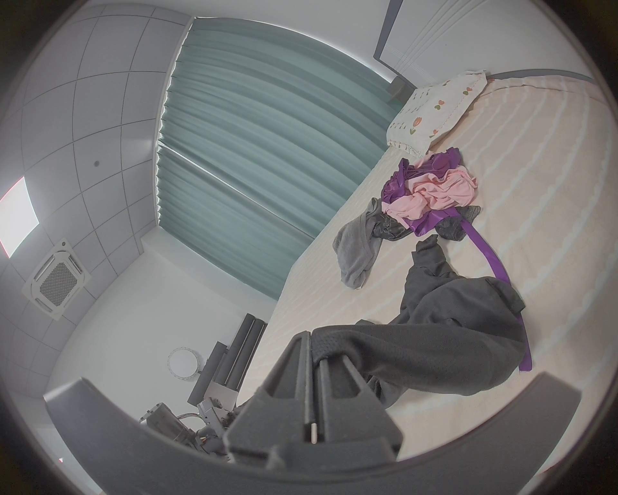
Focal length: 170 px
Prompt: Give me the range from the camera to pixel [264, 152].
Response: Roughly 149.6 cm.

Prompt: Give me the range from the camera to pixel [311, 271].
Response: Roughly 106.6 cm.

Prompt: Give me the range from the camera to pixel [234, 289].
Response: Roughly 275.2 cm.

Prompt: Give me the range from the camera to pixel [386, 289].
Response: Roughly 38.6 cm.

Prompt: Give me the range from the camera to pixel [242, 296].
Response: Roughly 276.0 cm.

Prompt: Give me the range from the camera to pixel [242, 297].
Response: Roughly 275.5 cm.

